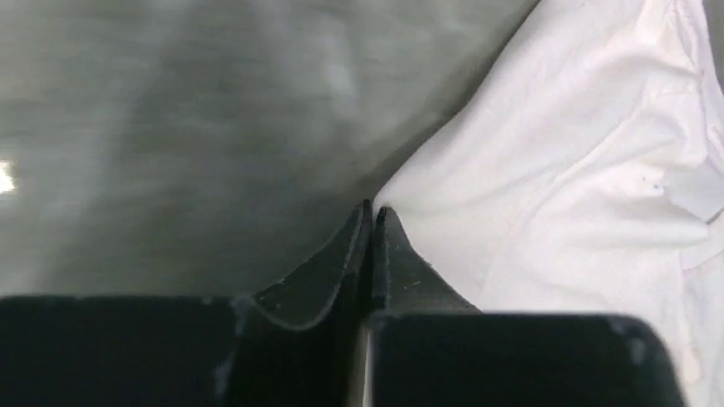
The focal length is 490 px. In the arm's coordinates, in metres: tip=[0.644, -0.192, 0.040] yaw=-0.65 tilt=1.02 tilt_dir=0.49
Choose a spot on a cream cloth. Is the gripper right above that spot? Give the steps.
Cream cloth: pixel (584, 143)
Going straight down, the gripper lands at: (355, 213)
Error right in the picture ≈ 0.098 m
Error up in the picture ≈ 0.025 m
Picture right, in the arm's axes = (cos(yaw), sin(yaw)) = (cos(-0.65), sin(-0.65)) = (0.796, -0.605)
Picture up, in the arm's axes = (-sin(yaw), cos(yaw)) = (0.605, 0.796)
Move = error right · picture right + error up · picture up = 0.098 · (0.796, -0.605) + 0.025 · (0.605, 0.796) = (0.093, -0.039) m
Goal = tip + move = (0.644, -0.192) + (0.093, -0.039) = (0.737, -0.231) m
Distance to move = √(0.093² + (-0.039)²) = 0.101 m
Lined up (within 0.02 m)? 0.101 ≥ 0.02, so no
